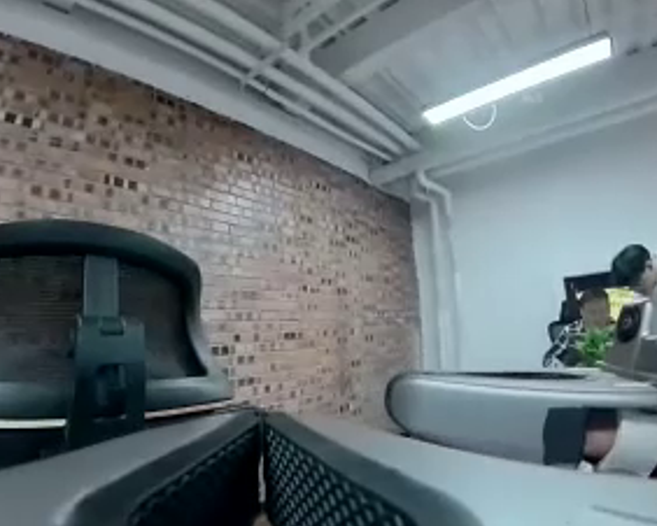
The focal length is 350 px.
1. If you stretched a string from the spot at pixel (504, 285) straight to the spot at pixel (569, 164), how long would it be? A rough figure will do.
1.22 m
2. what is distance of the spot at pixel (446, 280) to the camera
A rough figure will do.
3.30 m
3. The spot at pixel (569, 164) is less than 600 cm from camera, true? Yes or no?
yes
